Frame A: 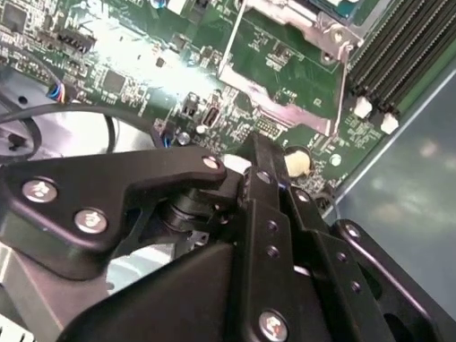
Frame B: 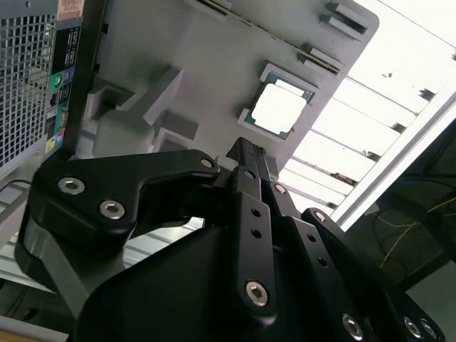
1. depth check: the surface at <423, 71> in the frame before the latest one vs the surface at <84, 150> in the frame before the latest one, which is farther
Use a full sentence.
Comparing the surface at <84, 150> in the frame before the latest one and the surface at <423, 71> in the frame before the latest one, the more distant object is the surface at <84, 150> in the frame before the latest one.
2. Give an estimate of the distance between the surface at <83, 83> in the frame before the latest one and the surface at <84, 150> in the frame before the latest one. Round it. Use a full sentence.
Measured point to point, the surface at <83, 83> in the frame before the latest one and the surface at <84, 150> in the frame before the latest one are 6 cm apart.
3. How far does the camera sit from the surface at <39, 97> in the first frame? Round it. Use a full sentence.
The surface at <39, 97> in the first frame is at a depth of 23 cm.
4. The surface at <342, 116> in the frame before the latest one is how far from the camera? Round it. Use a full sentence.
The estimated depth of the surface at <342, 116> in the frame before the latest one from the camera is 22 cm.
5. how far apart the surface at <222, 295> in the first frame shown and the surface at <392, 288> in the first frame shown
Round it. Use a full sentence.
The real-world distance between the surface at <222, 295> in the first frame shown and the surface at <392, 288> in the first frame shown is approximately 6 cm.
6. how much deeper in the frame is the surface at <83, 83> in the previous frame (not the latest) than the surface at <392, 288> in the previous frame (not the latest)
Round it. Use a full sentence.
The difference in camera distance, the surface at <83, 83> in the previous frame (not the latest) minus the surface at <392, 288> in the previous frame (not the latest), is 11 cm.
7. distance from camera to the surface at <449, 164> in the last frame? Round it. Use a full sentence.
The surface at <449, 164> in the last frame is at a depth of 120 cm.
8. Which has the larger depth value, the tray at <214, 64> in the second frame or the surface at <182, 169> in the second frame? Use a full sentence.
Given the tray at <214, 64> in the second frame and the surface at <182, 169> in the second frame, the farther one from the lens is the tray at <214, 64> in the second frame.
